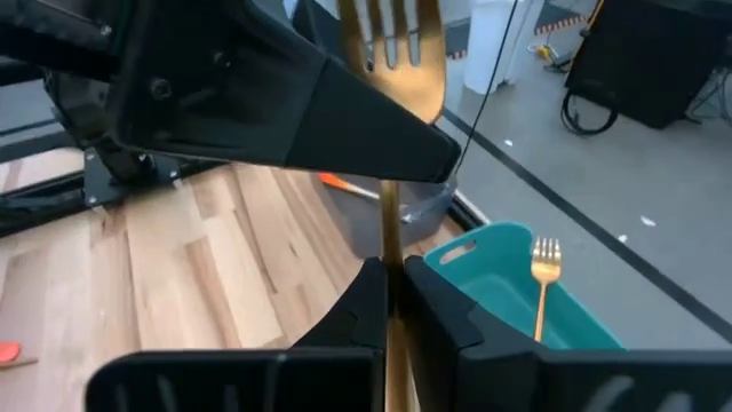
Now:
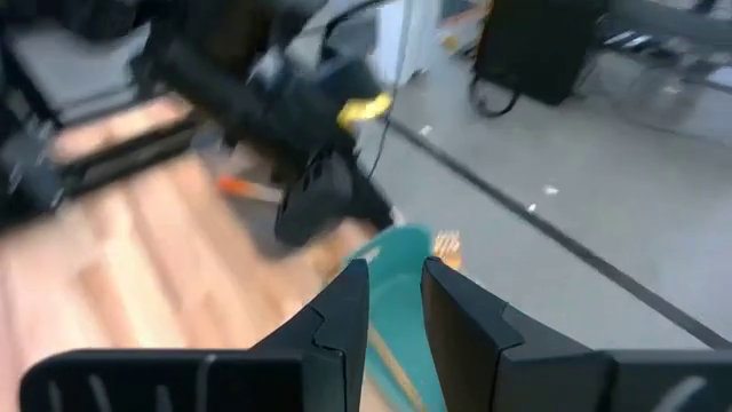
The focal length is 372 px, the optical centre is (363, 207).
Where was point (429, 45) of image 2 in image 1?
[520, 55]
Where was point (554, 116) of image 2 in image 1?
[657, 139]
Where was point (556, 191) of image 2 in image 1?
[653, 223]
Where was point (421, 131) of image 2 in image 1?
[500, 144]
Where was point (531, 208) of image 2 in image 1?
[620, 239]
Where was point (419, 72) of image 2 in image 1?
[506, 83]
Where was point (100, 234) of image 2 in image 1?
[205, 211]
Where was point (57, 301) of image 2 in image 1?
[166, 268]
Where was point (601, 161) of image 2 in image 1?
[714, 196]
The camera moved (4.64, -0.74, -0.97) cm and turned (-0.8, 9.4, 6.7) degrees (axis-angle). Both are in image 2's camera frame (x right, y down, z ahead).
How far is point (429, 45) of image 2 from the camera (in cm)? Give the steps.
In image 1: (520, 55)
Lens distortion: small
Corrected for the turn = (520, 55) rotated by (0.8, -9.4, -6.7) degrees = (435, 43)
Disparity in x = 435 - 429 = 6 px, too small to triangulate
Estimated depth ~ 238.2 cm
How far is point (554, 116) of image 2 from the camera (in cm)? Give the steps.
In image 1: (657, 139)
Lens distortion: small
Corrected for the turn = (657, 139) rotated by (0.8, -9.4, -6.7) degrees = (561, 114)
Disparity in x = 561 - 554 = 7 px, too small to triangulate
Estimated depth ~ 216.7 cm
